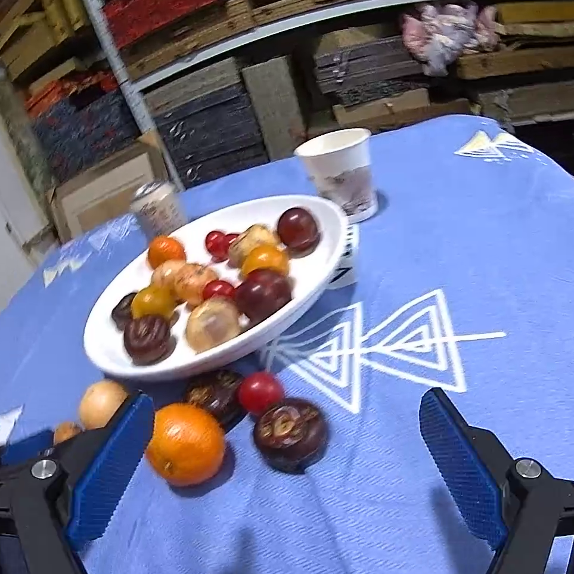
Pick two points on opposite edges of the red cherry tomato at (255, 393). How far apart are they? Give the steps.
True span ≈ 2.7 cm
Edges: (240, 404), (277, 379)
Apparent span = √((277 − 240)² + (404 − 379)²) = 45 px
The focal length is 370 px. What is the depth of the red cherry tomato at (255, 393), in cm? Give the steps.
Distance from the camera = focal length × true span ÷ apparent span = 370 × 2.7 ÷ 45 = 22.2 cm
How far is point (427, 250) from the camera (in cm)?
28.8
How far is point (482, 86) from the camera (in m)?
1.006
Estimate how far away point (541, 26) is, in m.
0.777
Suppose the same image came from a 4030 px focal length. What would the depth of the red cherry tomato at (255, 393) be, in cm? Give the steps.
Distance from the camera = focal length × true span ÷ apparent span = 4030 × 2.7 ÷ 45 = 241.8 cm
